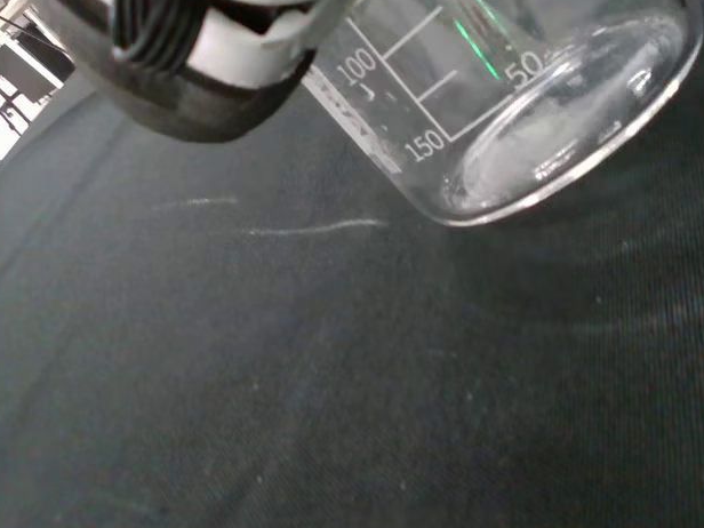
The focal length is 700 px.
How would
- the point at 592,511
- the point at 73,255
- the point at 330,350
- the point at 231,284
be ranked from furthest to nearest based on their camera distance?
the point at 73,255, the point at 231,284, the point at 330,350, the point at 592,511

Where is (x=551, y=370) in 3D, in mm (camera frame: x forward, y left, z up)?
(115, -33, -18)

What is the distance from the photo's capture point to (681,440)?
9.5cm

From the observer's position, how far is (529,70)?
14.0 cm

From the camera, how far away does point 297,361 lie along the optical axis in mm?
161

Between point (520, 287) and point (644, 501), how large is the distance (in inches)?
1.87

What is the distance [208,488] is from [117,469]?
0.040 metres

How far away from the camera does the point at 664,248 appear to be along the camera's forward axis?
4.59 inches

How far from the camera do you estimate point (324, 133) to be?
233 mm

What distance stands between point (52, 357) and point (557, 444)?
20.3 centimetres

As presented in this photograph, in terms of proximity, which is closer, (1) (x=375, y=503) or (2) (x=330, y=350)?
(1) (x=375, y=503)

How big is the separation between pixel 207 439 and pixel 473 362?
7.0 cm

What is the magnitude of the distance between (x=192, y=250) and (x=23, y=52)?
209.65 inches

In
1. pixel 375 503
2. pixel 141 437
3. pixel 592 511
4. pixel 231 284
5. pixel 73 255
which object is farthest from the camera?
pixel 73 255

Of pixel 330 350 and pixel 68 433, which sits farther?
pixel 68 433

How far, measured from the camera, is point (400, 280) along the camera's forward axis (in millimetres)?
156

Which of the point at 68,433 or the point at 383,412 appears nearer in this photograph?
the point at 383,412

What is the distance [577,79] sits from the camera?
0.138 m

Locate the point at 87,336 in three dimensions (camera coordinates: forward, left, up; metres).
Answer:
(0.247, 0.093, -0.026)

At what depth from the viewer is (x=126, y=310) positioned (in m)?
0.240

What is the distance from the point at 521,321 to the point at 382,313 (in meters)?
0.036

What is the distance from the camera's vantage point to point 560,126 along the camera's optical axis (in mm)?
140

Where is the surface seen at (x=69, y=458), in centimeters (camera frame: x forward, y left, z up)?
(19.8, 7.9, -5.5)
